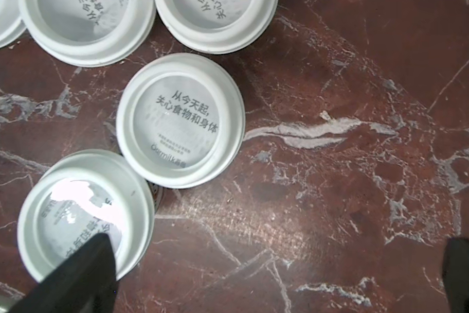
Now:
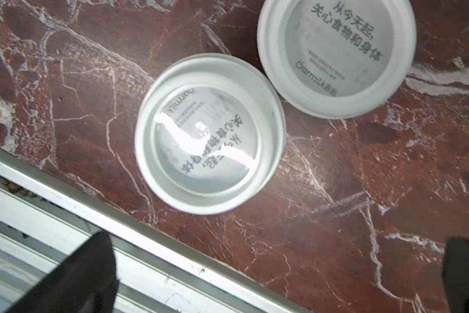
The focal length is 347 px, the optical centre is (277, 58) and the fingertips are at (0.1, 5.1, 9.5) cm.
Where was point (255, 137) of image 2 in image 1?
[123, 216]
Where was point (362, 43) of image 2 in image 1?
[201, 120]
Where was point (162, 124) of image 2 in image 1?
[43, 219]
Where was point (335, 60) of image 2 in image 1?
[180, 138]
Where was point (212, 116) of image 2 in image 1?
[84, 204]
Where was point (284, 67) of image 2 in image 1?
[136, 152]
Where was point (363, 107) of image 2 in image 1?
[209, 172]
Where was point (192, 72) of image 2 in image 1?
[59, 170]
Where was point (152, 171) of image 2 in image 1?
[35, 262]
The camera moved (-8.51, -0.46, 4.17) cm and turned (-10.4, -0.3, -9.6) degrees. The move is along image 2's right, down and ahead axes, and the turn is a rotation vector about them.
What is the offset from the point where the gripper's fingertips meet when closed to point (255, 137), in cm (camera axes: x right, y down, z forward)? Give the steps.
Match in image 1: (123, 216)
Lens distortion: small
Without the rotation = (123, 216) rotated by (10.4, 0.3, 9.6) degrees = (116, 120)
Disparity in x = 116 - 255 = -139 px
Pixels from centre = 116 - 277 = -161 px
Depth = (focal length · move right - pixels from centre · move ahead) / disparity = (347 · (-8.51) - (-161) · 4.17) / (-139) = (-2952.97 - (-671.37)) / (-139) = -2281.6 / (-139) = 16.4 cm
Right of the camera ≈ -1.0 cm
Down from the camera ≈ 3.5 cm
From the fingertips = (right, down, depth) - fingertips = (-1.0, 3.5, 16.4) - (0.1, 5.1, 9.5) = (-1.1, -1.6, 6.9) cm
Between the fingers? no
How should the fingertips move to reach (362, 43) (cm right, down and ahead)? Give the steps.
Match in image 1: (201, 120)
Lens distortion: small
Without the rotation = (201, 120) rotated by (10.4, 0.3, 9.6) degrees = (200, 43)
Disparity in x = 200 - 362 = -162 px
Pixels from centre = 200 - 277 = -77 px
Depth = (focal length · move right - pixels from centre · move ahead) / disparity = (347 · (-8.51) - (-77) · 4.17) / (-162) = (-2952.97 - (-321.09)) / (-162) = -2631.88 / (-162) = 16.2 cm
Right of the camera = (x - centre x) · depth / focal length = (362 - 277) · 16.2 / 347 = 4.0 cm
Down from the camera = (y - centre y) · depth / focal length = (43 - 58) · 16.2 / 347 = -0.7 cm
From the fingertips = (right, down, depth) - fingertips = (4.0, -0.7, 16.2) - (0.1, 5.1, 9.5) = (3.9, -5.8, 6.7) cm
Between the fingers? no
